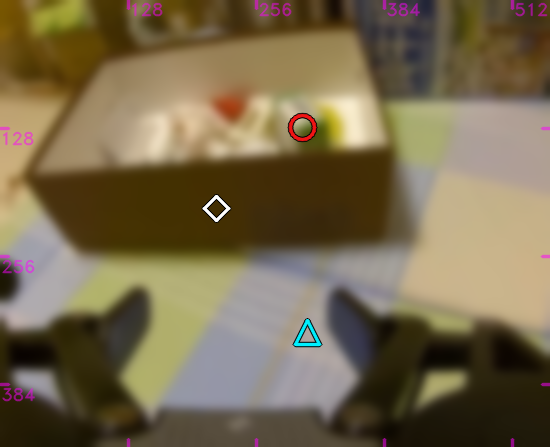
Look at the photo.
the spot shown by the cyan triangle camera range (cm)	35
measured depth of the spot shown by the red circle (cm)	34
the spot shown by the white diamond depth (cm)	36
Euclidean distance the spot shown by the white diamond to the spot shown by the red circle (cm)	10
